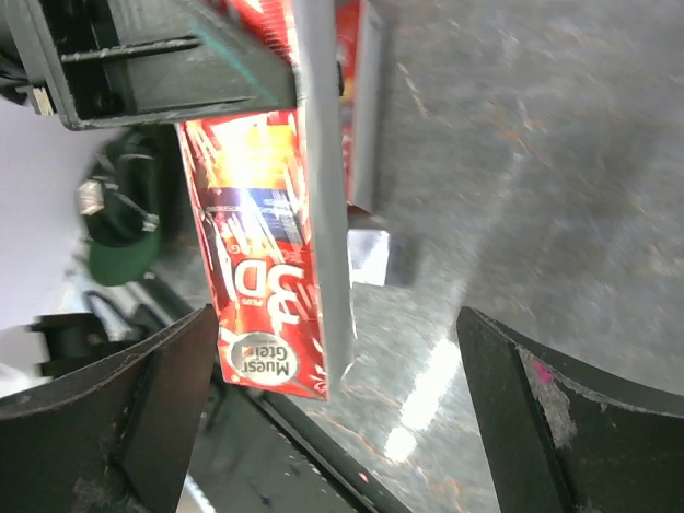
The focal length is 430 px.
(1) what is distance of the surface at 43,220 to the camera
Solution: 24.9 inches.
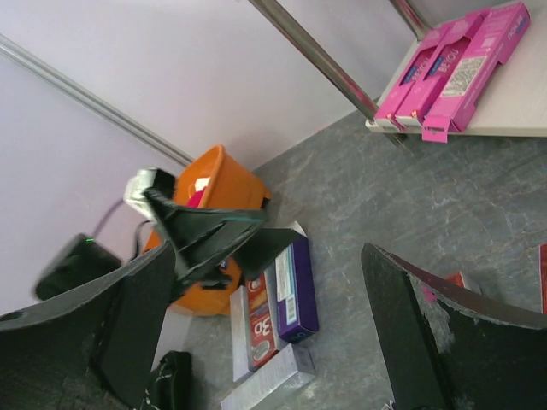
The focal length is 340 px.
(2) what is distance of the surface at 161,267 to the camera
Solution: 5.2 inches.
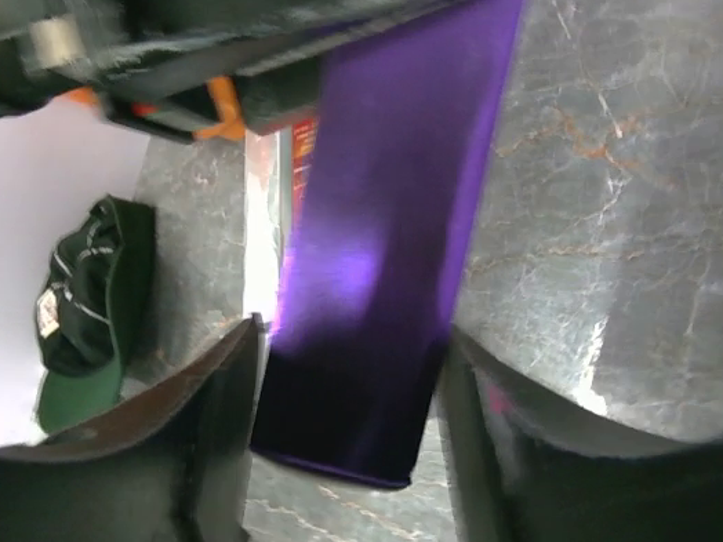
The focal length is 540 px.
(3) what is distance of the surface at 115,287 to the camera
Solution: 18.8 inches.
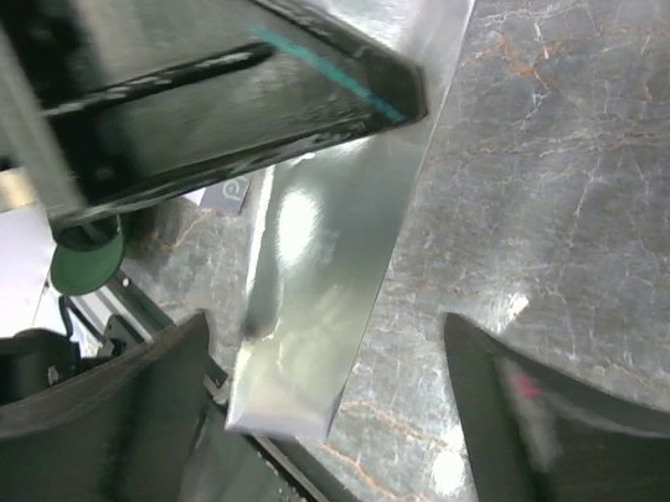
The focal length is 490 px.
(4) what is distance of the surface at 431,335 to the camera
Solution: 12.1 inches.
